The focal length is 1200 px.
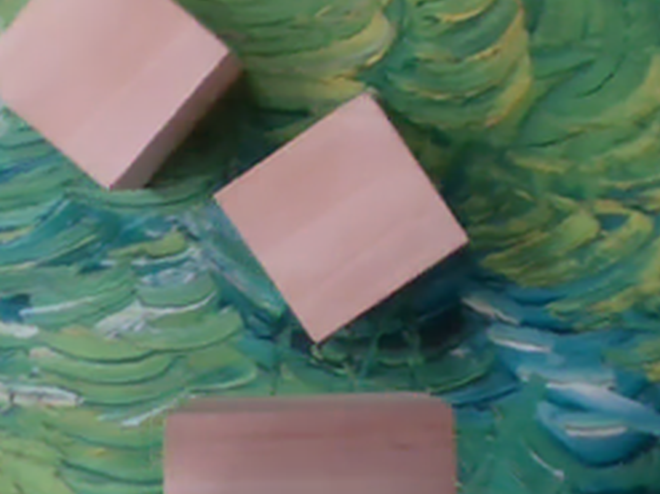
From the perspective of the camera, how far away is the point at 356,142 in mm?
385

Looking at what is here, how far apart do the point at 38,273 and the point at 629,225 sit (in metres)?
0.217

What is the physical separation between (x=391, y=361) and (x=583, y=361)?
70 mm

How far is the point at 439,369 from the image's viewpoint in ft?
1.458

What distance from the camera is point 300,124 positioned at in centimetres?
44.1

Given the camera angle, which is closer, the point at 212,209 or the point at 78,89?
the point at 78,89

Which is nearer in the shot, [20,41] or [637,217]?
[20,41]

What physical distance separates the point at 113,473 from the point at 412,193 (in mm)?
159

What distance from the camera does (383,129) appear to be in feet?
1.260

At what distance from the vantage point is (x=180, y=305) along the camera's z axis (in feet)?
1.461

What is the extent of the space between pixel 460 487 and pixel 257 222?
0.132 meters

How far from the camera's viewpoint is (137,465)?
1.461 ft

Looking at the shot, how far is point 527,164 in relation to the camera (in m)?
0.440

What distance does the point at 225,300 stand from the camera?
0.445m

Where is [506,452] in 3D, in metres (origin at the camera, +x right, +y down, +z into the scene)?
(0.065, 0.075, 0.445)

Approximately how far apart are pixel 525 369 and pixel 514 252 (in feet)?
0.142

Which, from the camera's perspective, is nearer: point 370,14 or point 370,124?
point 370,124

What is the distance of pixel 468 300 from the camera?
44.3 cm

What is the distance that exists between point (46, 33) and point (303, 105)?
0.329ft

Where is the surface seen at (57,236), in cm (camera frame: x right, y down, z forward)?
(-10.0, -0.4, 44.5)

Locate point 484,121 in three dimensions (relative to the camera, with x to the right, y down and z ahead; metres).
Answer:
(0.057, -0.046, 0.440)
